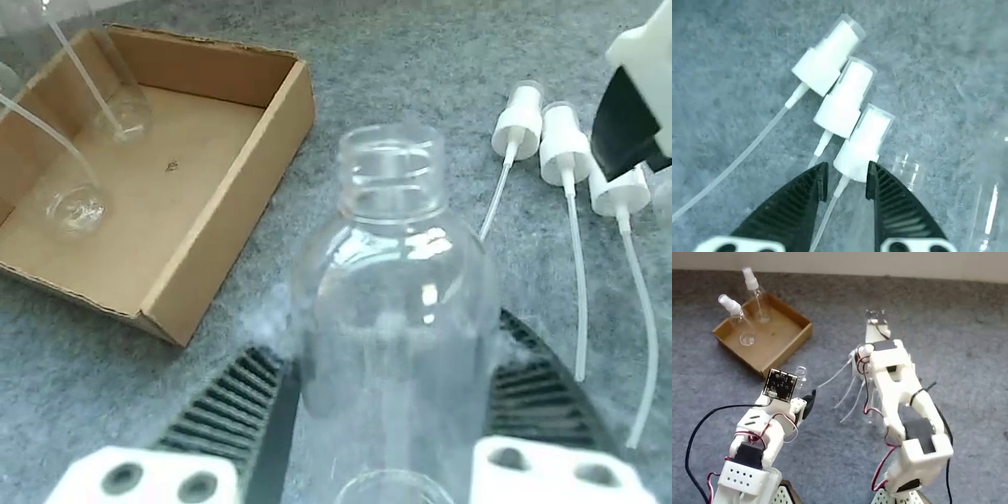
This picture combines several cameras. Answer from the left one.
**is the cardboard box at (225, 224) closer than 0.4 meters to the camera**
yes

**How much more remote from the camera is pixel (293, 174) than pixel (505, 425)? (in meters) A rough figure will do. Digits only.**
0.18

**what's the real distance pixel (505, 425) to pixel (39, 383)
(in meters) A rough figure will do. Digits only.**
0.21

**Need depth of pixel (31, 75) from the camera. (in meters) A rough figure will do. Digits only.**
0.25

